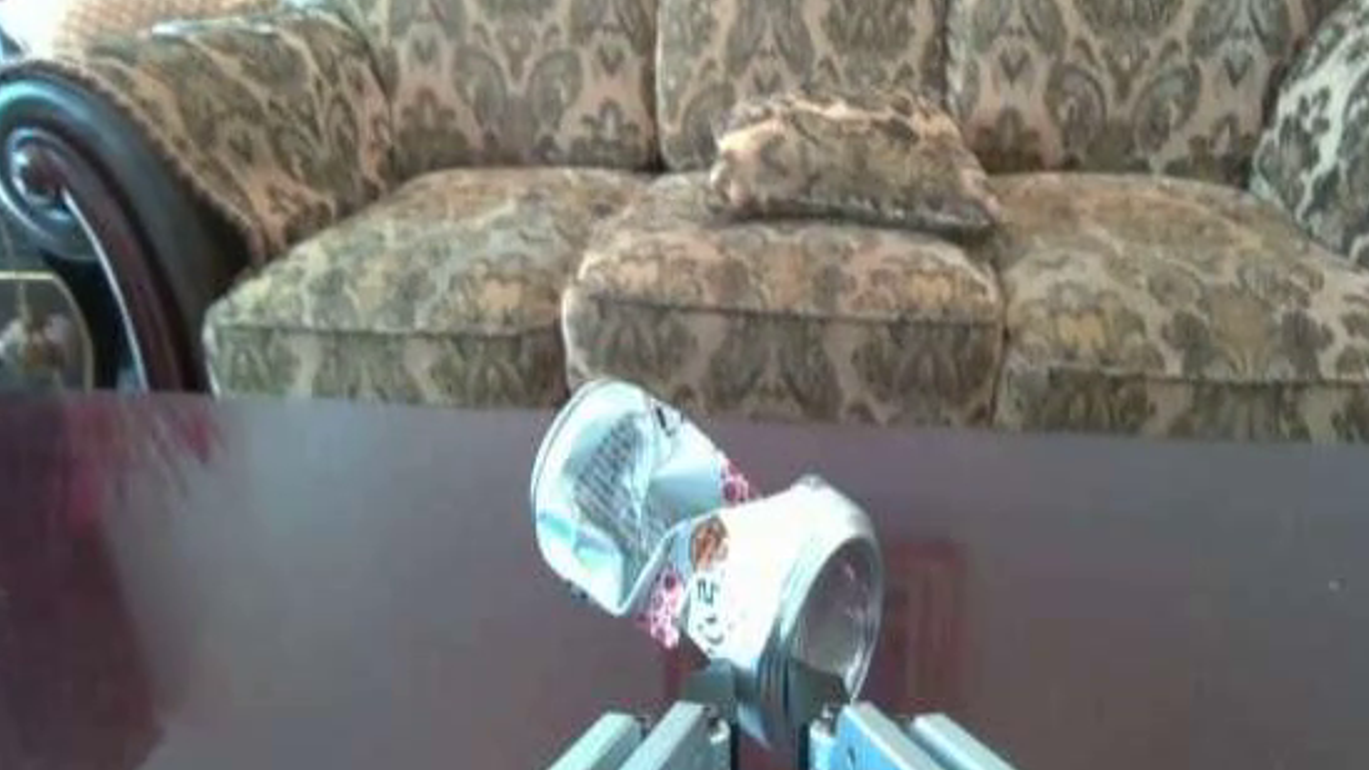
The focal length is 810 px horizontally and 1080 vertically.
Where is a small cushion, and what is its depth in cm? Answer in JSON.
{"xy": [859, 163], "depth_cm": 114.6}
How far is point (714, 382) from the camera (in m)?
1.032
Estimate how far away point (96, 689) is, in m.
0.459
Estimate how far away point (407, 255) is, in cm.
115.6
